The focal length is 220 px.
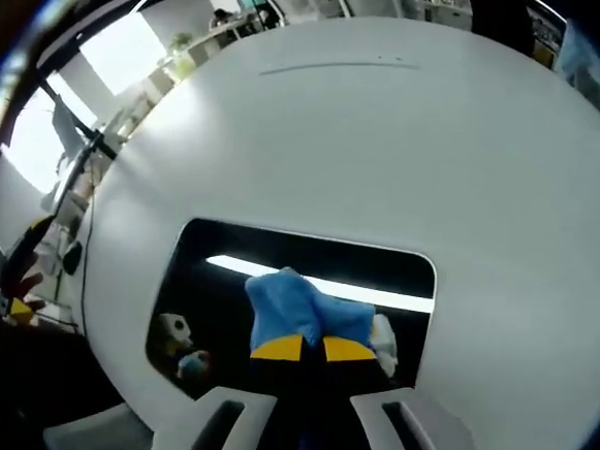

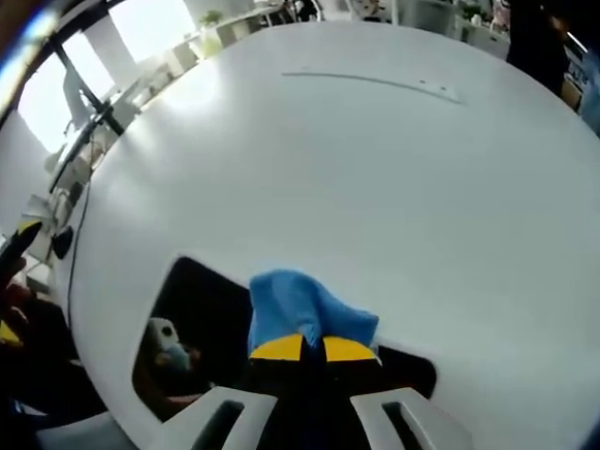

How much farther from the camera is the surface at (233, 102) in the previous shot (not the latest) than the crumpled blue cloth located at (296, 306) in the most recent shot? 0.207 meters
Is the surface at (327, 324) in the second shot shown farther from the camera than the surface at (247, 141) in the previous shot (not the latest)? No
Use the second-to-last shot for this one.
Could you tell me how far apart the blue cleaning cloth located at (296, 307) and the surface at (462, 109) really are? 0.290 meters
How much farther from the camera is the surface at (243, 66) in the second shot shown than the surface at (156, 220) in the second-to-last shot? 0.164 meters
